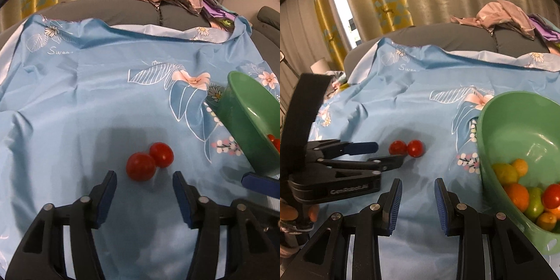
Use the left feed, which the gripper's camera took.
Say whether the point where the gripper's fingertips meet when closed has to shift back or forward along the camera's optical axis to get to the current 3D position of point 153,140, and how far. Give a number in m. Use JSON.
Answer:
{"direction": "forward", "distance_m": 0.039}

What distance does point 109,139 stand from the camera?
16.4 centimetres

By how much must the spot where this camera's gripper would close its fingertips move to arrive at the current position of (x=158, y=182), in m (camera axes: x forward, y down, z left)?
(0.011, 0.012, -0.014)

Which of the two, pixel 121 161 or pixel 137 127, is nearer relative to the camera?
pixel 121 161

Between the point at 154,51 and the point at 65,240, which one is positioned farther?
the point at 154,51

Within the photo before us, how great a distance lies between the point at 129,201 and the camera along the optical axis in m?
0.127

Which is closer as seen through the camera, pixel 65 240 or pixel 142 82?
pixel 65 240

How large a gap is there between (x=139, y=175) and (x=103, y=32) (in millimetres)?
436

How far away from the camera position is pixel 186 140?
6.81 inches

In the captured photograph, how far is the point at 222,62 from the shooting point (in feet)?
1.311

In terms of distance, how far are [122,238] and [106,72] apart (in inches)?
9.18

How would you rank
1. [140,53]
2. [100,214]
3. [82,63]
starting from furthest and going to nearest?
[140,53]
[82,63]
[100,214]

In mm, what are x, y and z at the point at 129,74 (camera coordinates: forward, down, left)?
(194, -105, 18)

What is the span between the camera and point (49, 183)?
124 mm

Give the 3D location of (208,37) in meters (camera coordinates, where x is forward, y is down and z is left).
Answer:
(0.372, -0.436, -0.279)

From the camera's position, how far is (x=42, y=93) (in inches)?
6.29

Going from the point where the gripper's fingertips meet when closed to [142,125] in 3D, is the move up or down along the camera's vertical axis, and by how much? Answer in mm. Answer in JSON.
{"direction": "up", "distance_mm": 55}

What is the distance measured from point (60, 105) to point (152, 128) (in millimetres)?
143

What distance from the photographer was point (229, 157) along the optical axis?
0.138 m

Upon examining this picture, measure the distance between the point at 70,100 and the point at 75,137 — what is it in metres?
0.059

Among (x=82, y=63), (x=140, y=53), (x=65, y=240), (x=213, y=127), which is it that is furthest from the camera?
(x=140, y=53)

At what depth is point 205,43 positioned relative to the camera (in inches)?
15.57

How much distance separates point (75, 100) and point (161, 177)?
0.162 meters

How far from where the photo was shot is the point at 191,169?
5.93 inches

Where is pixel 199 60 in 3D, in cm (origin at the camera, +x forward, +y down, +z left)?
(30.3, -23.1, -16.8)

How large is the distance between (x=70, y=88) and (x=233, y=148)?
0.239m

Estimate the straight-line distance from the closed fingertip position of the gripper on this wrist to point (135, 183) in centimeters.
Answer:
1.9
